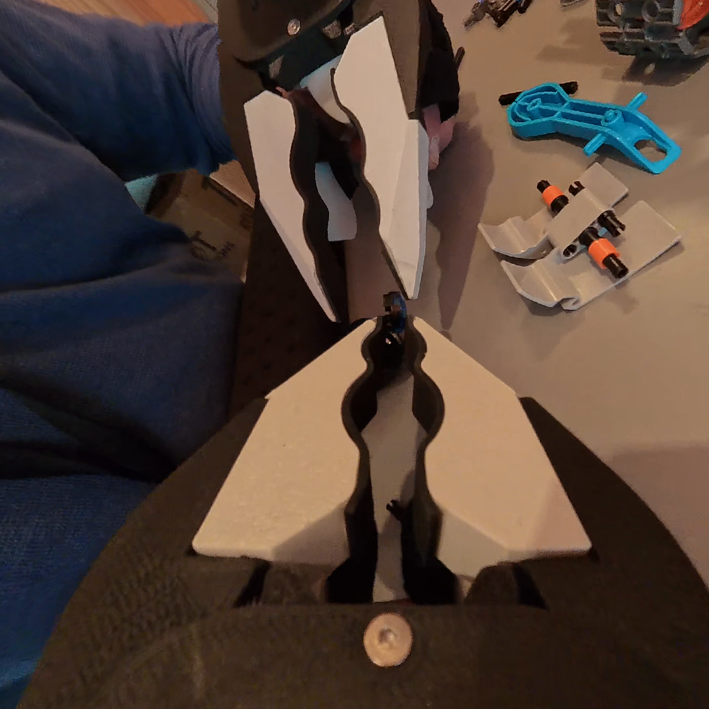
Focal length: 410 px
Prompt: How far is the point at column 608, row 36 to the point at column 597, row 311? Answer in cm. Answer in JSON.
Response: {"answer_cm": 12}

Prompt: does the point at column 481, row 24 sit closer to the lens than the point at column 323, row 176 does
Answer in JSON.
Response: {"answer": false}

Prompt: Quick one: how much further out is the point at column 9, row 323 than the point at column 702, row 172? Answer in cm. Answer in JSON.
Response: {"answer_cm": 10}

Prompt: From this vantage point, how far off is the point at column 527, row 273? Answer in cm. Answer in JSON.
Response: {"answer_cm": 15}

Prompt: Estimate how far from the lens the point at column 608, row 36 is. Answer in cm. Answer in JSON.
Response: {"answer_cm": 16}

